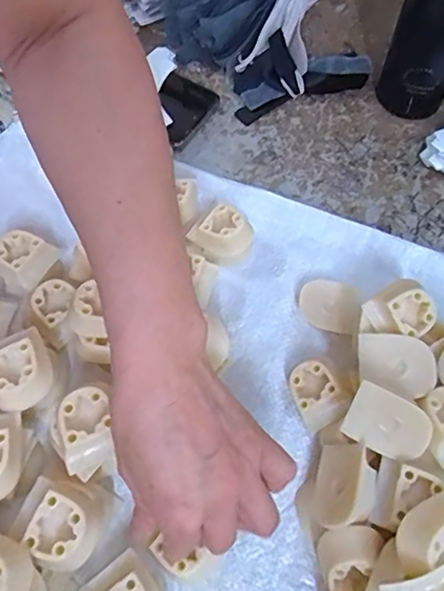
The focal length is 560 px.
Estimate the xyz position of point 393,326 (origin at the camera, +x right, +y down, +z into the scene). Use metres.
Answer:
(0.111, 0.020, 0.364)

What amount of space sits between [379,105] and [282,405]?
12.14 inches

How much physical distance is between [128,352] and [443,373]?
194mm

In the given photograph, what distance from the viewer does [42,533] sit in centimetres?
33.0

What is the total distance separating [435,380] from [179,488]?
170 mm

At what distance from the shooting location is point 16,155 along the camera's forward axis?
49.2 cm

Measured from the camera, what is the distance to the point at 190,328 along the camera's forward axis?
0.989ft

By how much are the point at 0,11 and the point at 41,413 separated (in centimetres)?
25.5

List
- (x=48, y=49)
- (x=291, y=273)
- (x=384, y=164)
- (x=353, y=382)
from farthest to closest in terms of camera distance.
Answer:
(x=384, y=164)
(x=291, y=273)
(x=353, y=382)
(x=48, y=49)

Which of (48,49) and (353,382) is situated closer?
(48,49)

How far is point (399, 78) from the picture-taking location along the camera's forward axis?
474 mm

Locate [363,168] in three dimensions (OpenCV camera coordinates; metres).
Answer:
(0.128, -0.114, 0.487)

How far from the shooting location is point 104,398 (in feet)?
1.112

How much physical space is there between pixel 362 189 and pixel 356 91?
0.393 feet

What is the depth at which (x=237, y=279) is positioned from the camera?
0.437m

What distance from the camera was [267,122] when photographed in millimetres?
512

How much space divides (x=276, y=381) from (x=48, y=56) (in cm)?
25.9

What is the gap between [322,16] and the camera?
58.5 centimetres

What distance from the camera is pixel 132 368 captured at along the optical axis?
0.285m

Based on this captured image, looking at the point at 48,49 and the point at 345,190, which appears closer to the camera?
the point at 48,49

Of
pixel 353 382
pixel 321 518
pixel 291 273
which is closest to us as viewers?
pixel 321 518

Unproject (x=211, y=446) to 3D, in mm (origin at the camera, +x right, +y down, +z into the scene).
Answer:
(-5, 74, 291)
